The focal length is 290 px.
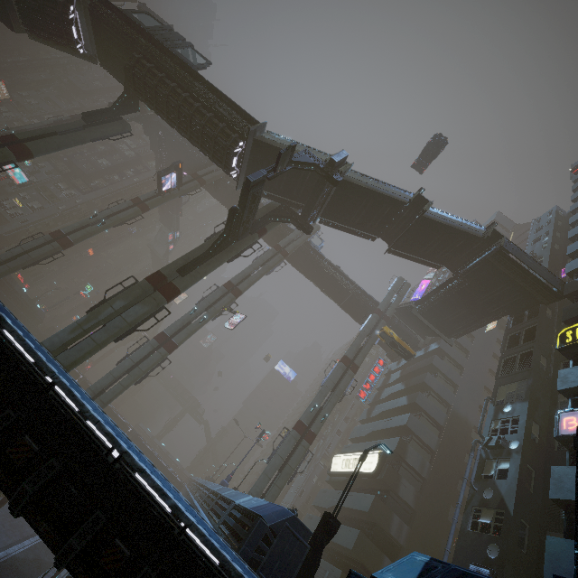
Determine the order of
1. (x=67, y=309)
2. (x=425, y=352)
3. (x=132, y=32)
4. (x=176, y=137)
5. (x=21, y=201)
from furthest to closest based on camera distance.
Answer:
(x=67, y=309)
(x=21, y=201)
(x=176, y=137)
(x=425, y=352)
(x=132, y=32)

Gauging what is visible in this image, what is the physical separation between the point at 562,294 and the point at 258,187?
24.3m

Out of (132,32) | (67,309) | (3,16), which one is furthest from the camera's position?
(67,309)

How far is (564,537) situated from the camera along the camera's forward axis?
11.1 metres

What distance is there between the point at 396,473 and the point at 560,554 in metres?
18.1

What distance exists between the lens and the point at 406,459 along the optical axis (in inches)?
1108

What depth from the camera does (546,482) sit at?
624 inches

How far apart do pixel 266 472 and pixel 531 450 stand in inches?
744

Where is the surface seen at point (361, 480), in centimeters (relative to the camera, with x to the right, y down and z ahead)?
(750, 1981, 2983)

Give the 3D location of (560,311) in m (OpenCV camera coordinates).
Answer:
(23.39, 1.91, 24.91)

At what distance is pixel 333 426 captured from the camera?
56.2 m

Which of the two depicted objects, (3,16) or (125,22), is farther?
(3,16)

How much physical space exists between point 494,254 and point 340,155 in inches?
585

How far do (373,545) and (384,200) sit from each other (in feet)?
92.2

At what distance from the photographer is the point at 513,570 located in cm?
1322

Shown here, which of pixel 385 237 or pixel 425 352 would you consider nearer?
pixel 385 237

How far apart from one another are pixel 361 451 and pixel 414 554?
31.3 meters

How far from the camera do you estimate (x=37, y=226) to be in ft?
166

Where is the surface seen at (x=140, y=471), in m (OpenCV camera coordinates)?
(-2.68, 3.30, 5.21)

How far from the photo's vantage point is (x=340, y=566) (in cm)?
2481

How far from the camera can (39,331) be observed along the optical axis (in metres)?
54.3

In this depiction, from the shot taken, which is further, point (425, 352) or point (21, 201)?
point (21, 201)

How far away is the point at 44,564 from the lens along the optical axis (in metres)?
27.6
